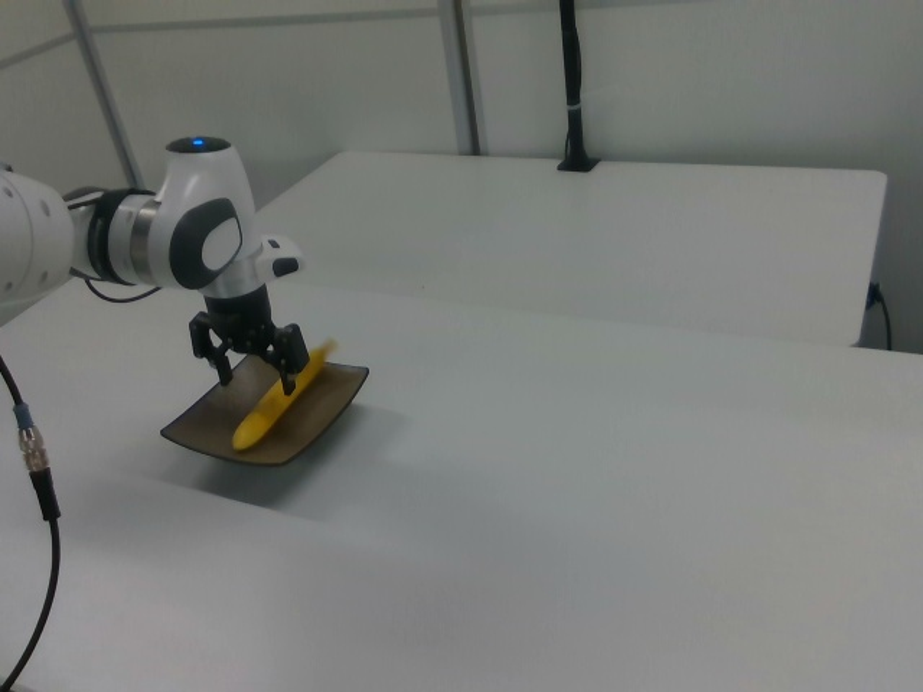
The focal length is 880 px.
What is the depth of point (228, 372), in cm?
117.3
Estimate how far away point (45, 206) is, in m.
0.688
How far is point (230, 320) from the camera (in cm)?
105.8
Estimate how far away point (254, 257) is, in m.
1.025
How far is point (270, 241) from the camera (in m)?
1.065
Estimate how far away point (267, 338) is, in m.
1.093
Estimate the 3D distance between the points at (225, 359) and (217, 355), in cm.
2.7
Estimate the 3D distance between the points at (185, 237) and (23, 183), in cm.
21.6
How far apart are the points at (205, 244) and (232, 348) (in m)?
0.242
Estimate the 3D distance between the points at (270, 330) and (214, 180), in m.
0.225
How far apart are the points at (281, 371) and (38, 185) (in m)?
0.461
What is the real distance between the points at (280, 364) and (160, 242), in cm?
26.9
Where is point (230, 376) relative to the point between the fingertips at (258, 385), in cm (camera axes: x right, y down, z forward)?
-4.2, -1.1, 1.2
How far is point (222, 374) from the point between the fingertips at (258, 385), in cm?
4.9
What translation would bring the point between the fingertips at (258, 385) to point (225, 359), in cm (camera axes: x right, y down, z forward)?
-4.3, -3.5, -0.5
